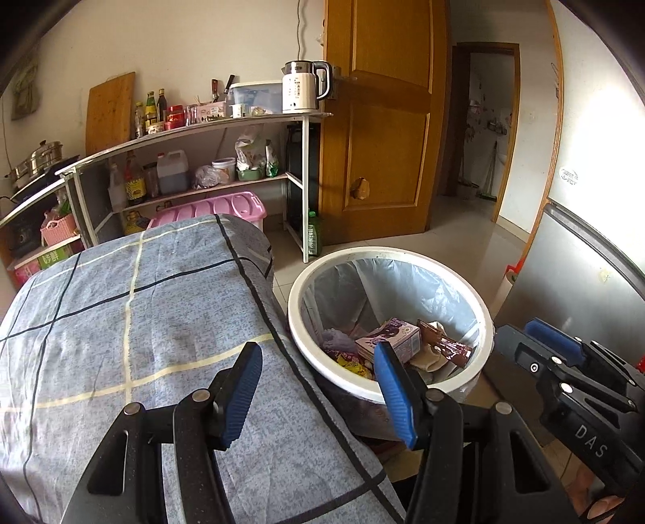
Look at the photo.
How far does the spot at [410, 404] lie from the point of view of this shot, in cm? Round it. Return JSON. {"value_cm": 7}
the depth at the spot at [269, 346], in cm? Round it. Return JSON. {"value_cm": 22}
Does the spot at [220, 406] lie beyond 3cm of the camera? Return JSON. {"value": true}
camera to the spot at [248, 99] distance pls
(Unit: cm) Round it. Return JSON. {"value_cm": 89}
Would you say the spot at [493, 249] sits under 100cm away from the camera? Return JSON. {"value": false}
